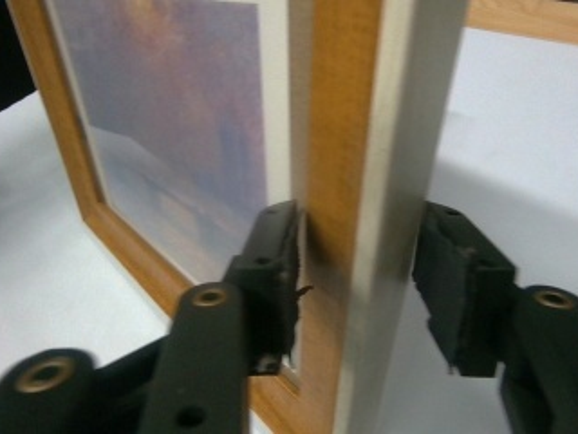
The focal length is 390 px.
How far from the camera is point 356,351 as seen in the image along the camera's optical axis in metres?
0.097

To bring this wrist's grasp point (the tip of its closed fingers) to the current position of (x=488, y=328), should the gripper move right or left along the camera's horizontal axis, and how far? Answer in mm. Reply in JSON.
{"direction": "right", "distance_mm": 21}

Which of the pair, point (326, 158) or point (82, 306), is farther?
point (82, 306)

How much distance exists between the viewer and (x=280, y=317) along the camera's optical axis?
0.253 feet

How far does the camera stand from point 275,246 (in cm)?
8.1

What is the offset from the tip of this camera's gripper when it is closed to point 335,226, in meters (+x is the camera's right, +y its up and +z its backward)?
(-0.007, 0.006, 0.023)

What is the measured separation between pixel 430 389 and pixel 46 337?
8.96 inches

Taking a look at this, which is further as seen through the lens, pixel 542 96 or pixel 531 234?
pixel 542 96

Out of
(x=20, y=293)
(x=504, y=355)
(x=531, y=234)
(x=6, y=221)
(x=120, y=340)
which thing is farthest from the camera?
(x=6, y=221)

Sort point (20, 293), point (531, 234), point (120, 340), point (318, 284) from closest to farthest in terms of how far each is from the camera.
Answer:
point (318, 284) < point (531, 234) < point (120, 340) < point (20, 293)

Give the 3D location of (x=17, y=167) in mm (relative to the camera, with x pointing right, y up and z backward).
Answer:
(-266, 49, -404)

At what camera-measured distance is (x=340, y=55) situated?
2.87 inches

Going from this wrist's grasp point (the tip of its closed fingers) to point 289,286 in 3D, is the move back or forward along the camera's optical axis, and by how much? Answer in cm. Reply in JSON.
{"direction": "back", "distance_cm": 3.1}

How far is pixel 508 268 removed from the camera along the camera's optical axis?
69 mm

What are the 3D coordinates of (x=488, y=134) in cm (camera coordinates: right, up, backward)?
(12.7, 5.2, -24.0)

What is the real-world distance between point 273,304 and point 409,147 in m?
0.041

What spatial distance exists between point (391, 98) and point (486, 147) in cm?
19.7

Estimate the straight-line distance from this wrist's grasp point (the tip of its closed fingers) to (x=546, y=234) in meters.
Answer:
0.136

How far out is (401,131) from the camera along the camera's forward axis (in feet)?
0.238

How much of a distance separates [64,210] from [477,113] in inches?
12.83

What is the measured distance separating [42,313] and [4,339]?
26mm

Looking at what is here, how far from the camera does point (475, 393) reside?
0.512 ft

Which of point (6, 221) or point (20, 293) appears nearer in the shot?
point (20, 293)

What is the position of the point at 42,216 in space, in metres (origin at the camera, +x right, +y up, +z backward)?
(-0.202, 0.001, -0.336)

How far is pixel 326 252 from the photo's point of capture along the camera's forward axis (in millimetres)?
94

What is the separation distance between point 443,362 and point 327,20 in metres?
0.150

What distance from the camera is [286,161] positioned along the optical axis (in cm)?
9.8
